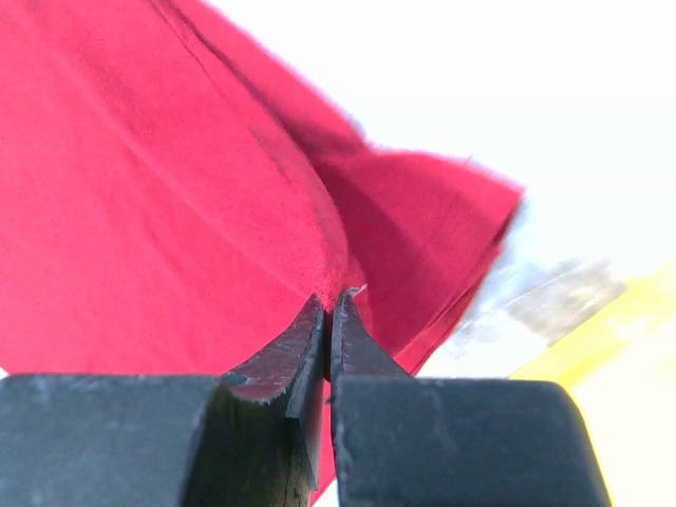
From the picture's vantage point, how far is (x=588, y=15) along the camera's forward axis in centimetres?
19.1

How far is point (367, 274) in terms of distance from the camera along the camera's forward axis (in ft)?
0.774

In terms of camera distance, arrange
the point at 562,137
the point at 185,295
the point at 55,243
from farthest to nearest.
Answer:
1. the point at 55,243
2. the point at 185,295
3. the point at 562,137

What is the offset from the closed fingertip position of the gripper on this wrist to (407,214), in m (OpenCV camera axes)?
(0.039, -0.039, 0.082)

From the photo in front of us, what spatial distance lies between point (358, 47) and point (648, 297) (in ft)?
0.639

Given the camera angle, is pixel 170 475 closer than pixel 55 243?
Yes

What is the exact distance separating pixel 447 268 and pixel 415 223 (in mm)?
30

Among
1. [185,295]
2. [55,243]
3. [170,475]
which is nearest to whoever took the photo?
[170,475]

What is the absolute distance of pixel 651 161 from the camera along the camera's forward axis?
0.198 meters

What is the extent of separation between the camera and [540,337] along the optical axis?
23.0cm

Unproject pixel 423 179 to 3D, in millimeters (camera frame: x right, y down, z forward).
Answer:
(42, -39, 225)

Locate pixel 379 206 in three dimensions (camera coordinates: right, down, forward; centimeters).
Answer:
(1.9, -2.5, 23.4)

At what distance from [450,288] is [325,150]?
0.340ft

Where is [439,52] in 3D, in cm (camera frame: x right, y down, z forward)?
(4.7, -10.1, 20.9)

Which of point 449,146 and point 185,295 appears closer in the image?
point 449,146

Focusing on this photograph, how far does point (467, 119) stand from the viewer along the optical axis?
213 millimetres

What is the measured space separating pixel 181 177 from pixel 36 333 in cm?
19.1

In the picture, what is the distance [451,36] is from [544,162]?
3.09 inches

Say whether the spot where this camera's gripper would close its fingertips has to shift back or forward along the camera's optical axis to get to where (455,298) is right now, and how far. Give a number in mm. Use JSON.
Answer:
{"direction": "forward", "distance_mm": 79}

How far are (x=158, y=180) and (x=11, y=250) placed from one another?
147 millimetres

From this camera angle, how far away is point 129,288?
29.0 cm

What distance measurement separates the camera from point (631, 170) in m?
0.201

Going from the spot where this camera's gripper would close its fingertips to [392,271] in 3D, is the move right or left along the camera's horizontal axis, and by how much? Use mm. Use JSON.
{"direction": "right", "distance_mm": 31}

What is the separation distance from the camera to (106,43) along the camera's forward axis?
245 mm

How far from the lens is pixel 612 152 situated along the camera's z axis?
201 millimetres

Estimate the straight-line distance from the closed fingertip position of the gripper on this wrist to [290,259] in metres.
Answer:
0.089

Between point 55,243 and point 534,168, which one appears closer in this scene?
point 534,168
